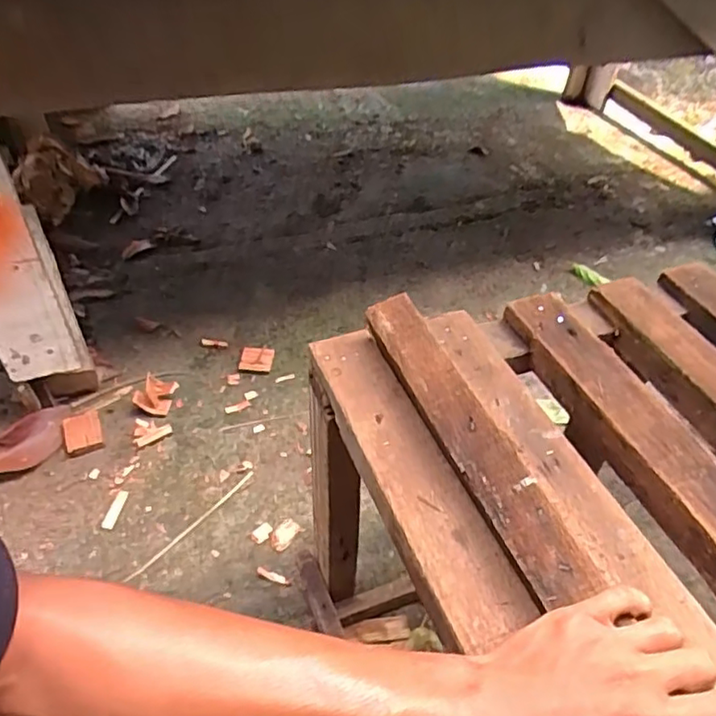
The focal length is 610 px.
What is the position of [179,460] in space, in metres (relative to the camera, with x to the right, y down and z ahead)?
(-0.289, 0.167, 0.995)

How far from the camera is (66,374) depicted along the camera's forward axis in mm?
1011

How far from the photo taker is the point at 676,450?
1.606 feet

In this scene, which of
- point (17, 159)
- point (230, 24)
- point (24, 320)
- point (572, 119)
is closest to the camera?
point (230, 24)

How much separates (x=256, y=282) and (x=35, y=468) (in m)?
0.564

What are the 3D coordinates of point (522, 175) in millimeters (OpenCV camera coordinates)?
(474, -522, 1761)

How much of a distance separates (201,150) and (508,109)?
1129 millimetres

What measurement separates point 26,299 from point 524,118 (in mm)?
1834

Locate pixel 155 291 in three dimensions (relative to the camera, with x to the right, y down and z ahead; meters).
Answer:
(-0.431, -0.141, 1.324)

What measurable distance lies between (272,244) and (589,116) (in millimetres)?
1437

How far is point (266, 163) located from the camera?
69.66 inches

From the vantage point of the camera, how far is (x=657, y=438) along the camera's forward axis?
0.499 m

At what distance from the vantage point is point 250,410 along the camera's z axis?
107.9 cm

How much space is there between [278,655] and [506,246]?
1.328 metres

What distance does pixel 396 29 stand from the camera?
73.2 centimetres

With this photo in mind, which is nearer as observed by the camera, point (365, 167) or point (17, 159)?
point (17, 159)

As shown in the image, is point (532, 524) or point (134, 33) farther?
point (134, 33)

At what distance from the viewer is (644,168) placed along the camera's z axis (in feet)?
6.150

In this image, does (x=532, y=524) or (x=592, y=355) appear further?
(x=592, y=355)

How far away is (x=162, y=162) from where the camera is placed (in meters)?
1.695

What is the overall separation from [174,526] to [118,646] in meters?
0.629

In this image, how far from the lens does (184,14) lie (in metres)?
0.527

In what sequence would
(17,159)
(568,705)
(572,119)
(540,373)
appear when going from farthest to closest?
1. (572,119)
2. (17,159)
3. (540,373)
4. (568,705)
